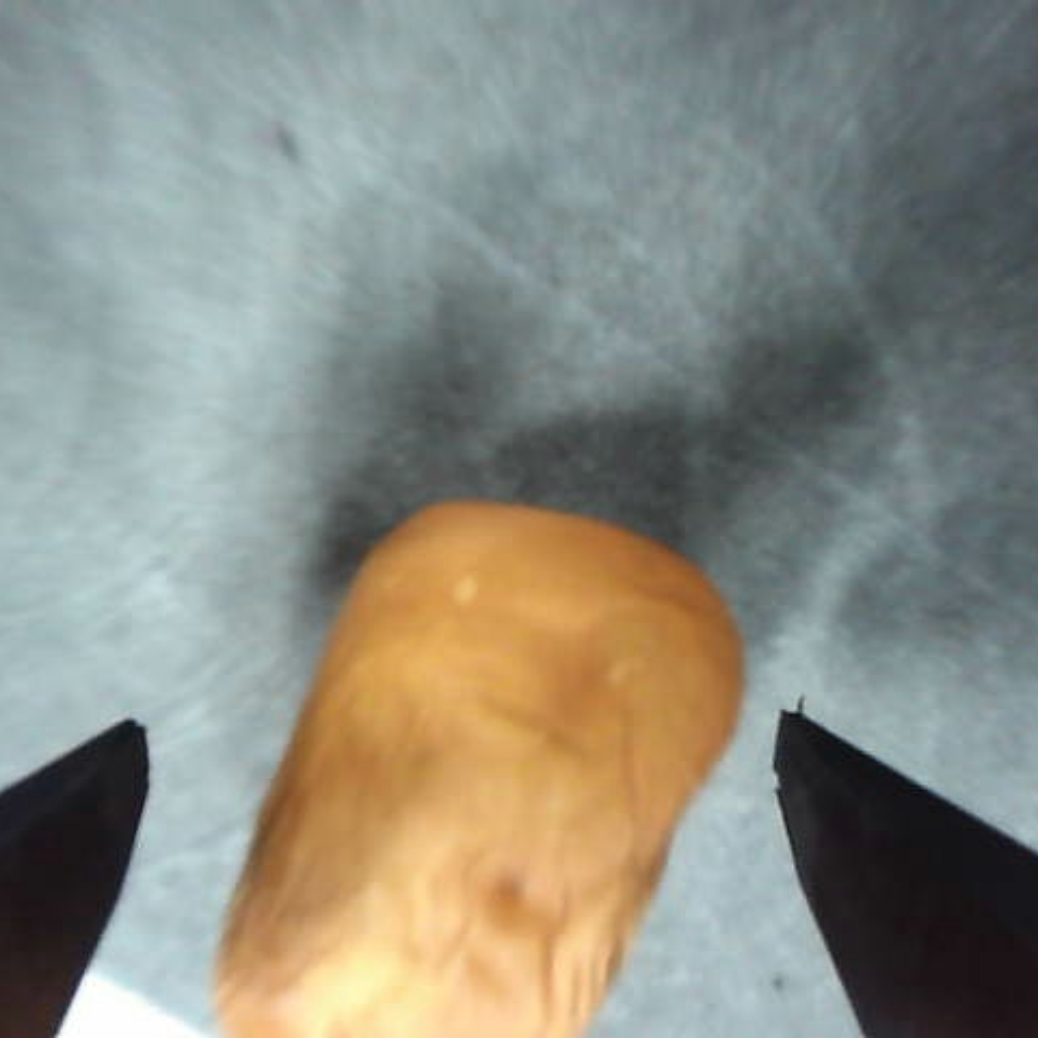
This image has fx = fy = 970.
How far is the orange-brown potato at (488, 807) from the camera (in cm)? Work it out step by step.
Actual span: about 4.1 cm
Edge pixels: (297, 731), (659, 876)
Apparent span = sqrt((659 - 297)^2 + (876 - 731)^2) = 390 px
Distance from the camera = focal length * actual span / apparent span = 970 * 4.1 / 390 = 10.2 cm
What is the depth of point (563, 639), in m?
0.10
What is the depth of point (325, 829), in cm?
10.1
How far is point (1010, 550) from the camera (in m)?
0.13
